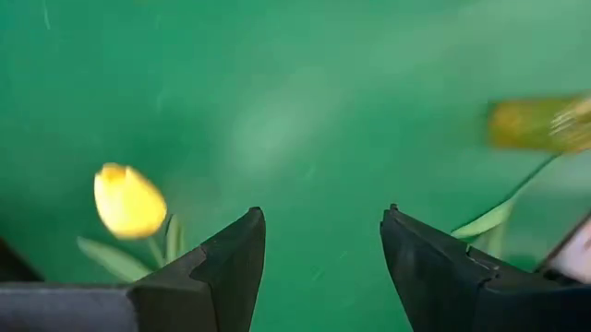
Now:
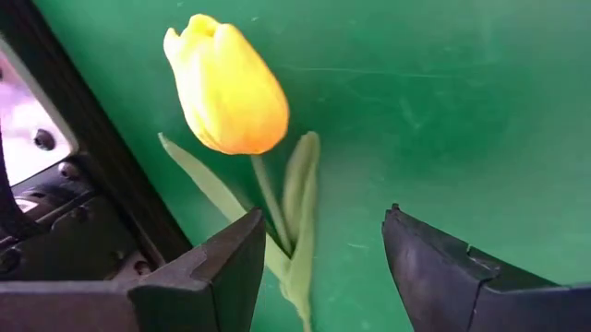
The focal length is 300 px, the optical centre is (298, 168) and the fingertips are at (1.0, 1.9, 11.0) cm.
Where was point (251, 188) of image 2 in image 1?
[145, 260]
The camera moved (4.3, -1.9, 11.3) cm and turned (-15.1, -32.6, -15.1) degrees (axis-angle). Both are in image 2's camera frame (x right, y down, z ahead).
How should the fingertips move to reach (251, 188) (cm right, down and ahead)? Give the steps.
Same point in image 1: (145, 260)
Lens distortion: small
Without the rotation = (145, 260) rotated by (15.1, 32.6, 15.1) degrees = (322, 156)
Parallax in x = 322 − 251 = 71 px
Pixels from centre = 322 − 298 = 24 px
Depth = (focal length × move right − pixels from centre × move ahead) ÷ parallax = (300 × 4.3 − 24 × 11.3) ÷ 71 = (1290 − 271.2) ÷ 71 = 1018.8 ÷ 71 = 14.3 cm
Right of the camera = (x − centre x) × depth ÷ focal length = (251 − 298) × 14.3 ÷ 300 = -2.2 cm
Down from the camera = (y − centre y) × depth ÷ focal length = (188 − 168) × 14.3 ÷ 300 = 1.0 cm
Offset = (right, down, depth) − fingertips = (-2.2, 1.0, 14.3) − (1.0, 1.9, 11.0) = (-3.2, -0.9, 3.3) cm
Between the fingers? no
